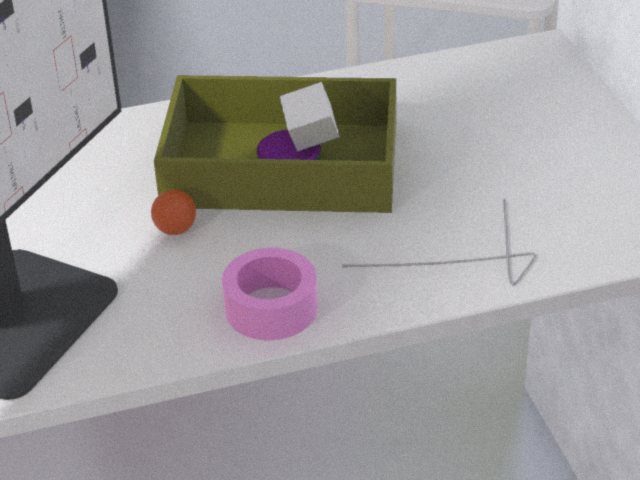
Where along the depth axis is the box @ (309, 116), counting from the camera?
1.82 m
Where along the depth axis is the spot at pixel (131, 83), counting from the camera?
3.50 m
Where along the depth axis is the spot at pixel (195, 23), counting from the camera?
3.71 m
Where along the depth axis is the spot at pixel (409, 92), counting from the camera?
2.02 m
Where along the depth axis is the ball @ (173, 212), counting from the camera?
1.74 m
